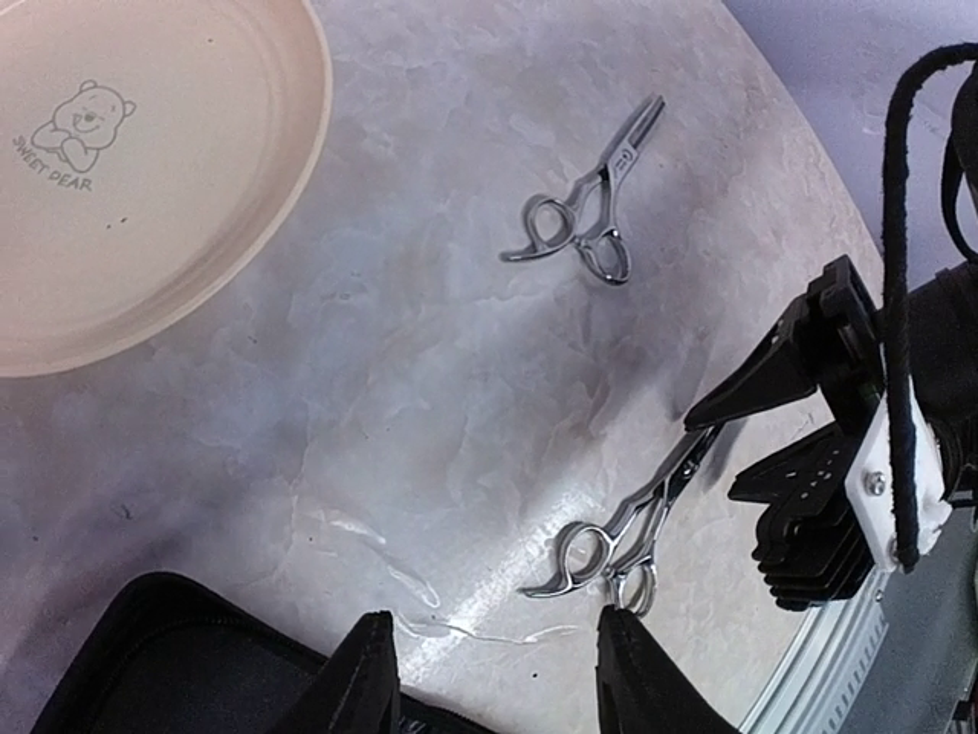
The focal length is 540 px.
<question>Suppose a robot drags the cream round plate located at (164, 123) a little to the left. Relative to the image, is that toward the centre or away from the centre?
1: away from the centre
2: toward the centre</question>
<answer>1: away from the centre</answer>
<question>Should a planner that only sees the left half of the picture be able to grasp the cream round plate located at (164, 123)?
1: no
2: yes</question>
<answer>2: yes</answer>
